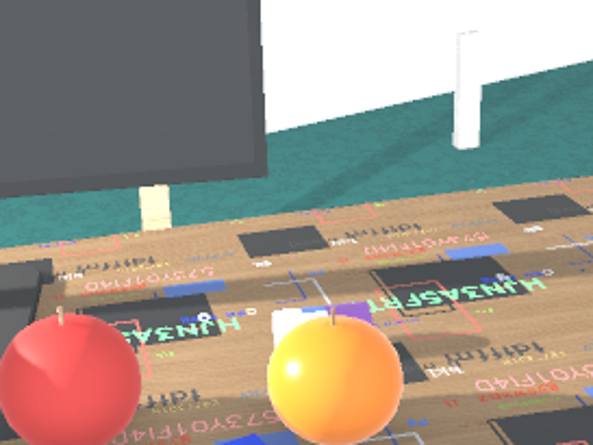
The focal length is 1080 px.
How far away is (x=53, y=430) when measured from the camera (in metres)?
0.57

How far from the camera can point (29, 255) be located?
89.3 centimetres

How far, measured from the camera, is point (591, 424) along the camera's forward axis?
63.1 cm

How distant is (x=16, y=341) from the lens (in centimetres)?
59.2

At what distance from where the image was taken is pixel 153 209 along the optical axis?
269.5 centimetres

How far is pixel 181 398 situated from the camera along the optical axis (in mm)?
667

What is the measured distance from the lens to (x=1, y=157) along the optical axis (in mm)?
728
